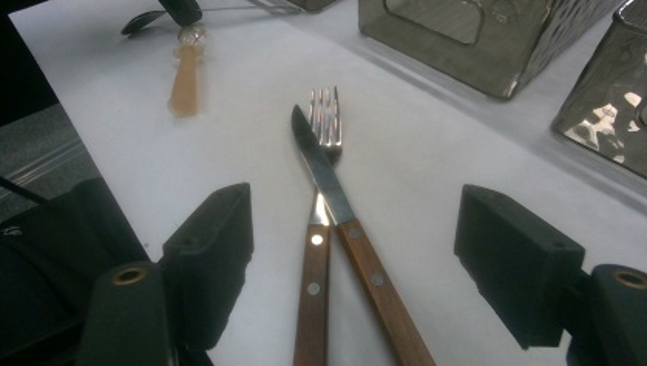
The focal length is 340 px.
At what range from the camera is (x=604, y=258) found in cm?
17.0

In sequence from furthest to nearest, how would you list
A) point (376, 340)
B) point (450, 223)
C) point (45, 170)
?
point (45, 170)
point (450, 223)
point (376, 340)

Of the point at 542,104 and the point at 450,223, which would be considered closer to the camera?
the point at 450,223

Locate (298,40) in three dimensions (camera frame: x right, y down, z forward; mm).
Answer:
(-23, -132, 312)

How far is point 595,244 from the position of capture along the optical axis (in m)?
0.174

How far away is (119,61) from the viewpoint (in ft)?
1.043

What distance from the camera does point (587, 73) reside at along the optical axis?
7.28 inches

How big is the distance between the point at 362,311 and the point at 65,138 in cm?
143.4

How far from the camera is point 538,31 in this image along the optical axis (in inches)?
7.73

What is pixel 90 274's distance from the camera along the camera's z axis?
269 millimetres

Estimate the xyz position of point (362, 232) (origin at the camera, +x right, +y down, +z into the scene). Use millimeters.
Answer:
(21, 26, 179)

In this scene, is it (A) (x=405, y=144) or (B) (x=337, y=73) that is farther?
(B) (x=337, y=73)

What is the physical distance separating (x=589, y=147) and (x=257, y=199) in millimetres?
209

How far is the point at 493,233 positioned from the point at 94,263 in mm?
305

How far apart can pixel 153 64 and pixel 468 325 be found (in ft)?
1.067

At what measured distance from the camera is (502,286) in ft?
0.262

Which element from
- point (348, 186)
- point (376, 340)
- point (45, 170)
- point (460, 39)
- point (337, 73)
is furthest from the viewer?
point (45, 170)

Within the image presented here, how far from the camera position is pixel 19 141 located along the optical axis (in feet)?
4.002

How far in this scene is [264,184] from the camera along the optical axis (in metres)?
0.217

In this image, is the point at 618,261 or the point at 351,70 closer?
the point at 618,261

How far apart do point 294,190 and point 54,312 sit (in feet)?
0.600

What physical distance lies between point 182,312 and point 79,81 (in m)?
0.328

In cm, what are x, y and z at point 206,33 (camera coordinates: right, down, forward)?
(-11.7, -15.0, 33.4)
